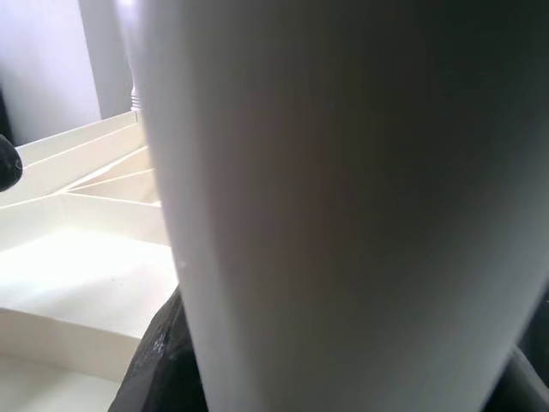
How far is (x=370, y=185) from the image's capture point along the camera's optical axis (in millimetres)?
62

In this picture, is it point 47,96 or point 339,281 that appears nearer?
point 339,281

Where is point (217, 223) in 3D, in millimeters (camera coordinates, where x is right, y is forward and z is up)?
(-12, 72, -4)

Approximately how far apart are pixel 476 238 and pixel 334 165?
0.099 ft

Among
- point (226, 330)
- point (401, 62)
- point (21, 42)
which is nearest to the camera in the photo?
point (401, 62)

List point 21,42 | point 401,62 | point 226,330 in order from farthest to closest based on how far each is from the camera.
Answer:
point 21,42 > point 226,330 > point 401,62

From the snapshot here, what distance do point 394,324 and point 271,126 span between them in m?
0.05

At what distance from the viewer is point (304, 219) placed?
6.6cm

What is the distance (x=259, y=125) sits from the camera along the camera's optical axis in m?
0.06

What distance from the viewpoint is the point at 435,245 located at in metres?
0.06

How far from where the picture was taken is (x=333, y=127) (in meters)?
0.06

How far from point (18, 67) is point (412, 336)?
1.06m

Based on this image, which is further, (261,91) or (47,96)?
(47,96)

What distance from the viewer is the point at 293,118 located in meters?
0.06

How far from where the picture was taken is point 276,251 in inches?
2.73

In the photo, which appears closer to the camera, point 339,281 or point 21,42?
point 339,281

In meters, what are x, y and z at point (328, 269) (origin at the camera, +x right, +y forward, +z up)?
(0.011, 0.068, -0.013)

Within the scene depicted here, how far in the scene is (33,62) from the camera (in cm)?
82.1

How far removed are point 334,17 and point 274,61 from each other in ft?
0.04

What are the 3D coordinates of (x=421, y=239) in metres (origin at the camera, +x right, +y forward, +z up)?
(0.027, 0.064, -0.007)

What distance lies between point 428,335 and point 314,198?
3.8cm

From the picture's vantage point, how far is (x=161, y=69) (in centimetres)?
6.3
